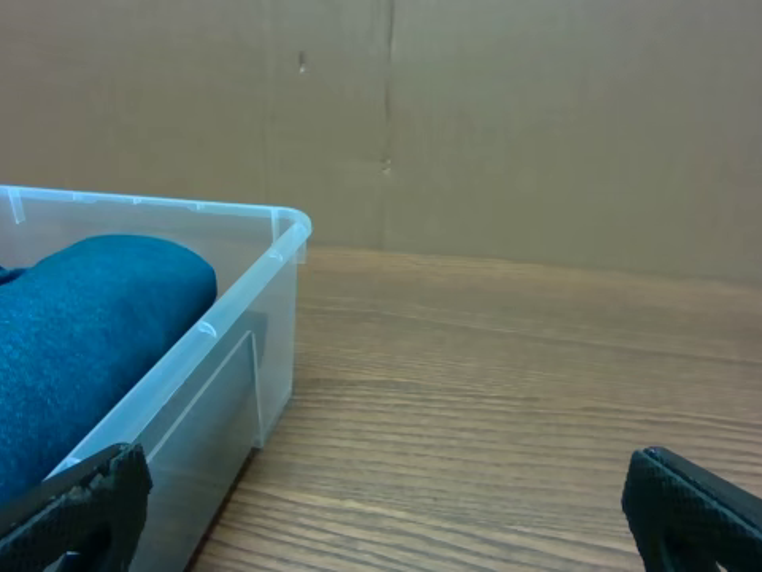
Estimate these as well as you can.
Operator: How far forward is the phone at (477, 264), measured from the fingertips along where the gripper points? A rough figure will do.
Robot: This image doesn't seem to have a phone in it.
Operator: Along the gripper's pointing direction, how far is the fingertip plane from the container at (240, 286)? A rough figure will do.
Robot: About 16 centimeters along the axis.
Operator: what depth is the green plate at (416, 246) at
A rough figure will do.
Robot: I can't see the green plate here.
